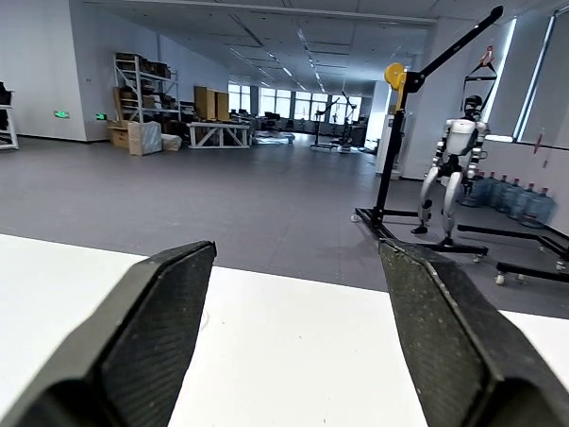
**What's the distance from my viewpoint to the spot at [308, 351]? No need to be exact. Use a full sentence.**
The distance from the camera to the spot at [308, 351] is 31 cm.

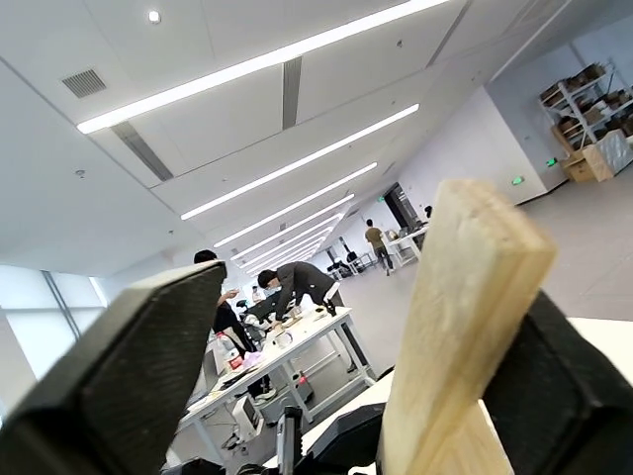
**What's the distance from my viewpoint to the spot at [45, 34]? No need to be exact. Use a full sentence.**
The distance from the camera to the spot at [45, 34] is 138 cm.

